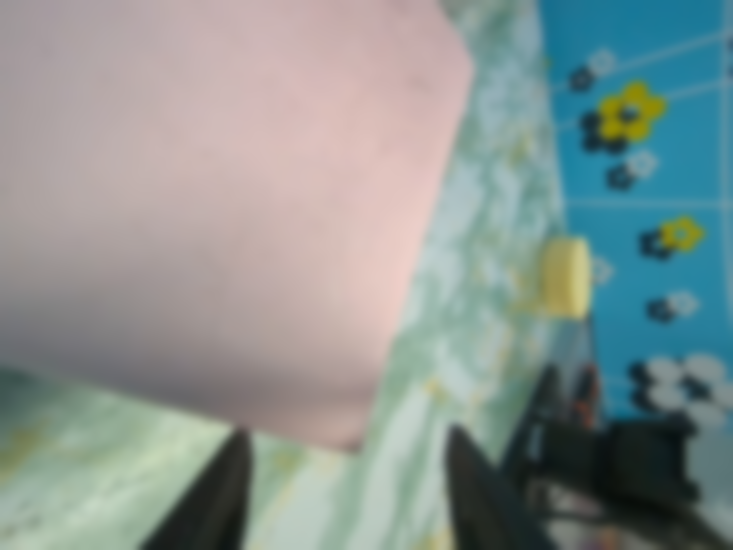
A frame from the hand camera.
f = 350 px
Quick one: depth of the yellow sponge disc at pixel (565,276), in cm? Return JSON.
{"estimate_cm": 44.4}
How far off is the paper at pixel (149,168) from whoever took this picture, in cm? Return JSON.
{"estimate_cm": 6.2}
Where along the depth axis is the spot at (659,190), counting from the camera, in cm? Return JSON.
{"estimate_cm": 51.3}
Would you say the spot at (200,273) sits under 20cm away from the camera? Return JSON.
{"estimate": true}
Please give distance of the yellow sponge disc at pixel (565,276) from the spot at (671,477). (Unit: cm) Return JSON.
{"estimate_cm": 19.9}
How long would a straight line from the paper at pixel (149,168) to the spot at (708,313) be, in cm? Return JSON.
{"estimate_cm": 72.8}
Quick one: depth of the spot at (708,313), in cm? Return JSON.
{"estimate_cm": 54.7}
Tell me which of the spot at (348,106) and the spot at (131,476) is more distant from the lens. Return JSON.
{"estimate": "spot at (131,476)"}
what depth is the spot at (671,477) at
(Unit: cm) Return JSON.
{"estimate_cm": 32.0}
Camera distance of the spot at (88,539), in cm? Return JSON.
{"estimate_cm": 11.9}
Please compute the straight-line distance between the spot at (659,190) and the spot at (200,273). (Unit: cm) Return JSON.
{"estimate_cm": 64.1}
